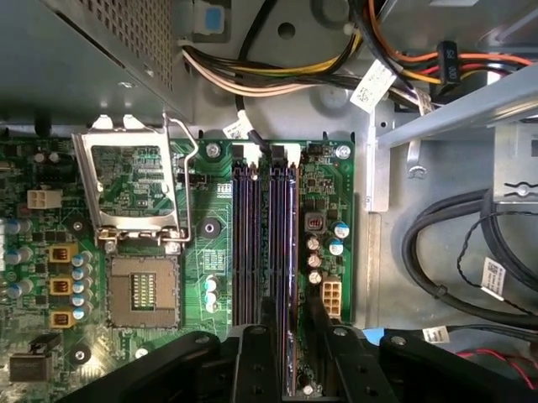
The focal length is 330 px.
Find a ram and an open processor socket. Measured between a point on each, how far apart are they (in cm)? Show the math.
Ram: at (291, 252), depth ≈ 17.2 cm
Open processor socket: at (142, 289), depth ≈ 18.8 cm
Offset across the image ≈ 8.6 cm
Depth offset = 18.8 − 17.2 = 1.6 cm
Total distance = √(offset across the image² + depth offset²) = √(8.6² + 1.6²) = 8.7 cm
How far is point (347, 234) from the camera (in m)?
0.179
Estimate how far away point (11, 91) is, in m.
0.126
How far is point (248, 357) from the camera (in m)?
0.096
